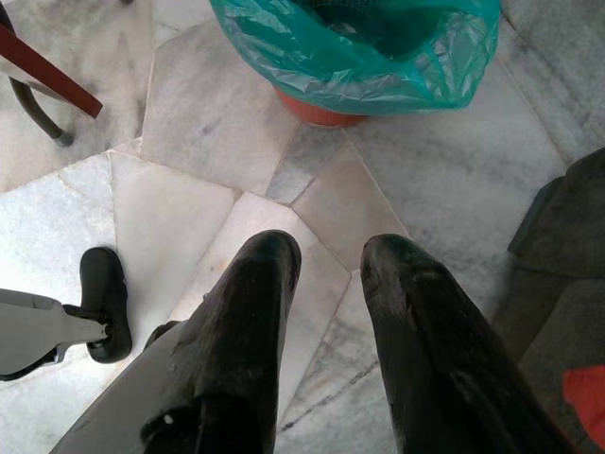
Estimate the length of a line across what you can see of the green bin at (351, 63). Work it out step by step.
True size ~ 22.5 cm
Endpoints: (247, 63), (489, 63)
Apparent size = 489 - 247 = 242 px
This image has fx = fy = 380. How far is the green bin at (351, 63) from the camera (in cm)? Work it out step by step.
Depth = focal length * true size / apparent size = 380 * 22.5 / 242 = 35.3 cm
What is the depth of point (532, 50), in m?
0.64
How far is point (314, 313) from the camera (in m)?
0.64
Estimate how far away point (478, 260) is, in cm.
63.3
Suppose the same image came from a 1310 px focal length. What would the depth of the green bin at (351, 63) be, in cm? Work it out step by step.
Depth = focal length * true size / apparent size = 1310 * 22.5 / 242 = 121.8 cm
